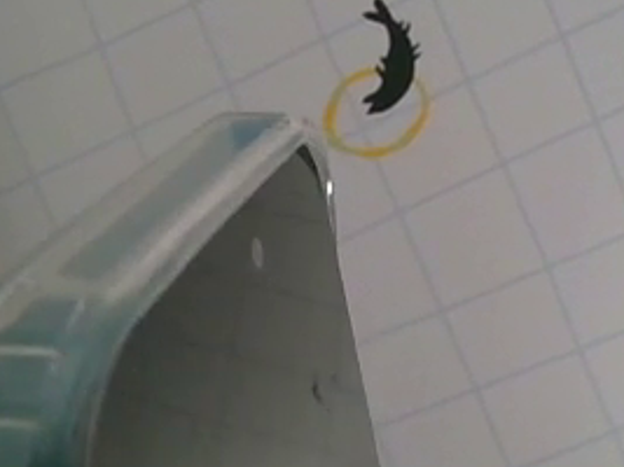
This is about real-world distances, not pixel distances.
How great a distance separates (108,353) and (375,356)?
25.40 inches

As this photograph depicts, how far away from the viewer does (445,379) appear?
2.277 feet

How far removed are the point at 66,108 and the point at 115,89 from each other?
1.67 inches

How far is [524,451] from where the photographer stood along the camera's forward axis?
0.688 metres

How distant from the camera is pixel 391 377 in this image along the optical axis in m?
0.698

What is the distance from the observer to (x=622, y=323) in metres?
0.678

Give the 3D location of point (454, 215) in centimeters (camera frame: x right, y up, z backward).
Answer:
(10.7, 1.2, -69.2)

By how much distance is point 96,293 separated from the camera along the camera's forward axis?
67 millimetres

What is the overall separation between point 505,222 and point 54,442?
650mm

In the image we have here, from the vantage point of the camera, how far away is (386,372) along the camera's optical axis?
0.699m

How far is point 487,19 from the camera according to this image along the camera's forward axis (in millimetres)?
687

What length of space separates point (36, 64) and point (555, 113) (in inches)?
15.83

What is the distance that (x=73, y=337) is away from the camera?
6.2 cm

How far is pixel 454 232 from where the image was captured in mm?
692

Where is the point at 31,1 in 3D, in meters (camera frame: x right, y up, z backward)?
(-0.221, 0.182, -0.728)

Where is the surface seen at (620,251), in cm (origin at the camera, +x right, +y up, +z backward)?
(22.8, -1.3, -67.8)
